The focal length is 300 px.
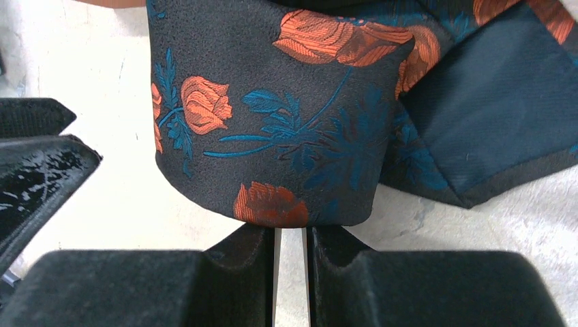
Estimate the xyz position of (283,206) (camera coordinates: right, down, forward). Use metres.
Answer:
(-0.003, 0.012, 0.090)

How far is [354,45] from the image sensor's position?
76 mm

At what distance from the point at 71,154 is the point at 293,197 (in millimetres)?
69

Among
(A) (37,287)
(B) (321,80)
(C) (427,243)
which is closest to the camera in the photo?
(A) (37,287)

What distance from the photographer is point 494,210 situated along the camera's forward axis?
0.372 ft

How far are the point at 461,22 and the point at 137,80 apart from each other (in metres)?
0.182

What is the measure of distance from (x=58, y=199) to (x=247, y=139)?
0.061m

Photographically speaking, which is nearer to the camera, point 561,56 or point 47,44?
point 561,56

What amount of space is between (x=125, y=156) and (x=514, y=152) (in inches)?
9.06

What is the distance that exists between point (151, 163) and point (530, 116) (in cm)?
20.7

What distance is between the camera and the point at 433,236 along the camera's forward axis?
0.126 metres

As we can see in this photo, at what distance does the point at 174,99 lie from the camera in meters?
0.093

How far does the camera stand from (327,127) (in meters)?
0.081

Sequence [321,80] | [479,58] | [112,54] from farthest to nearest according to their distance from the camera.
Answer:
[112,54] > [479,58] > [321,80]

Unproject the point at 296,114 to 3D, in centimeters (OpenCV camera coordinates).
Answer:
(0.0, -1.5, 8.1)

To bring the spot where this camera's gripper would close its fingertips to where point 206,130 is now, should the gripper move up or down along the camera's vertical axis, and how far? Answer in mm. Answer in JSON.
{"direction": "up", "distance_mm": 27}

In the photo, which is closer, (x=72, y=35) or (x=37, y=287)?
(x=37, y=287)

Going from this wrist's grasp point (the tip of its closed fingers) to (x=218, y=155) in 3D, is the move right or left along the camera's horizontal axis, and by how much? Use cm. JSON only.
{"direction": "left", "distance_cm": 2.1}

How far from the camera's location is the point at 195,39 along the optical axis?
0.084 m

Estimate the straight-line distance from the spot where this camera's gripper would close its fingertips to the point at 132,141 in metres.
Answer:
0.130

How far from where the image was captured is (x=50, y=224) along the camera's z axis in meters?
0.302

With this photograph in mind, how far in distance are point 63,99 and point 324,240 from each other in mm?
256

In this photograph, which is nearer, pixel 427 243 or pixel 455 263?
pixel 455 263

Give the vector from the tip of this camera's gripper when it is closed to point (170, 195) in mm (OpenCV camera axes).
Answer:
(-83, 3, 51)

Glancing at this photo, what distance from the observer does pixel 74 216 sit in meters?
0.273

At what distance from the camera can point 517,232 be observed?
112 millimetres

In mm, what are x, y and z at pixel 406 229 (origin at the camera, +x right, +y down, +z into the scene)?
(50, 27, 131)
